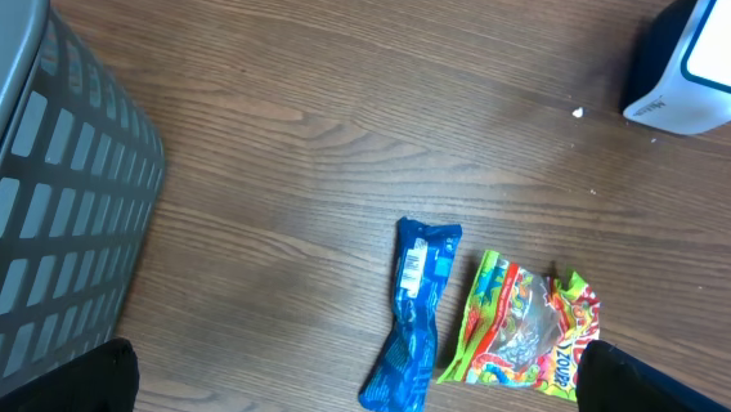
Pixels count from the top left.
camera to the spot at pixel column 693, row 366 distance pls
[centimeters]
About 44.3 cm.
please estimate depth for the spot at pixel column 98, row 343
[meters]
About 0.333 m.
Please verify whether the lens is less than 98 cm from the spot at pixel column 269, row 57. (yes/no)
Yes.
